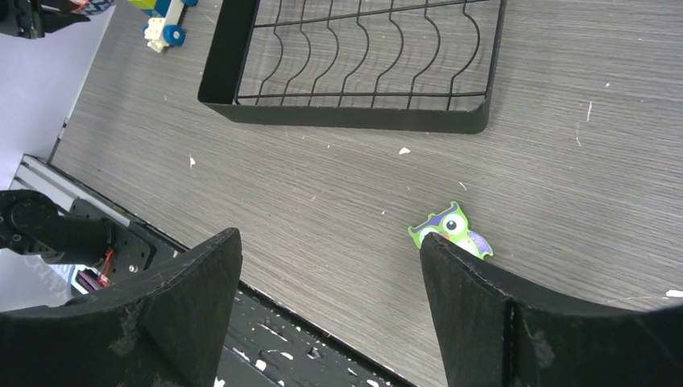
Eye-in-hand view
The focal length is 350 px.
Of the spot at (x=337, y=35) and the spot at (x=627, y=72), the camera is closer to the spot at (x=627, y=72).
Comparing the spot at (x=507, y=66) and the spot at (x=270, y=51), the more distant object is the spot at (x=270, y=51).
Out of the spot at (x=289, y=206) and the spot at (x=613, y=160), closest to the camera is the spot at (x=613, y=160).
Seen from the camera, the spot at (x=238, y=192) lies at a depth of 413 millimeters.
